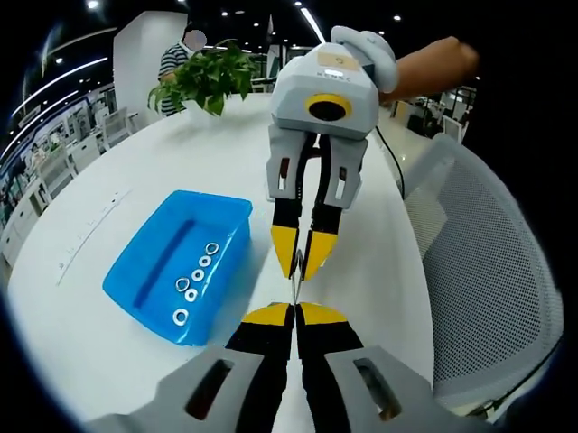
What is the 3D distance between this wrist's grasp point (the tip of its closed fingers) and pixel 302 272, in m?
0.047

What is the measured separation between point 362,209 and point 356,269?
11.9cm

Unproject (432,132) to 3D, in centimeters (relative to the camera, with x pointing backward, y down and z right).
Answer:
(-361.0, -223.1, 361.2)

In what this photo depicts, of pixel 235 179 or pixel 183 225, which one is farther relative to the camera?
pixel 235 179

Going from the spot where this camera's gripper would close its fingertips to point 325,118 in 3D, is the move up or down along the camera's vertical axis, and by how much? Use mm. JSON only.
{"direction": "up", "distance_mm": 123}

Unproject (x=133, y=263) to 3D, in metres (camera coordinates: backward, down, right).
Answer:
(-0.155, 0.052, -0.181)

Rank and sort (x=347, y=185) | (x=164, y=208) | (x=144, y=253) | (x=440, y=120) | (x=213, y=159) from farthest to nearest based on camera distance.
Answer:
(x=440, y=120) → (x=213, y=159) → (x=164, y=208) → (x=144, y=253) → (x=347, y=185)

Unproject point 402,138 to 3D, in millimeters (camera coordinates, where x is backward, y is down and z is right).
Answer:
(-3354, -1705, 2341)

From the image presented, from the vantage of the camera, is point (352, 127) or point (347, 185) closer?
point (352, 127)

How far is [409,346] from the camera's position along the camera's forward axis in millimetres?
139

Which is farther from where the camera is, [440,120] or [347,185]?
[440,120]

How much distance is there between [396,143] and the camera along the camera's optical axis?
298.8 cm

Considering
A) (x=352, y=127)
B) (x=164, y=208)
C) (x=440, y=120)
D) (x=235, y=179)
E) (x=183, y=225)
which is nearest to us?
(x=352, y=127)

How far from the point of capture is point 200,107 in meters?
0.492

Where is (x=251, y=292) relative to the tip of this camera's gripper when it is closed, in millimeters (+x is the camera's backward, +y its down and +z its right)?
(-73, 21, -48)

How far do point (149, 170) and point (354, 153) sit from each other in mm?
484

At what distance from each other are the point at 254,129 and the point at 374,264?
0.561m

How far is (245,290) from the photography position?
0.190 metres

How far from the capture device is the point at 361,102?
0.091m

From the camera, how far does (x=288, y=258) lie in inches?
6.15

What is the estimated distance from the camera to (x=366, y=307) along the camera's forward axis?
179 mm

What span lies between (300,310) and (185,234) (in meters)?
0.208

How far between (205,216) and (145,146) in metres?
0.577

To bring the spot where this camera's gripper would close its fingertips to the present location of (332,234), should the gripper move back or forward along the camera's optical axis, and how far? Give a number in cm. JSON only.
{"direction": "forward", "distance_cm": 3.6}

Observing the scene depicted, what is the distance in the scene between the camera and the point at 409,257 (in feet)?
0.748

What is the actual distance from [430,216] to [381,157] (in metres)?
0.258

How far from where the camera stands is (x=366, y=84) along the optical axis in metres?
0.082
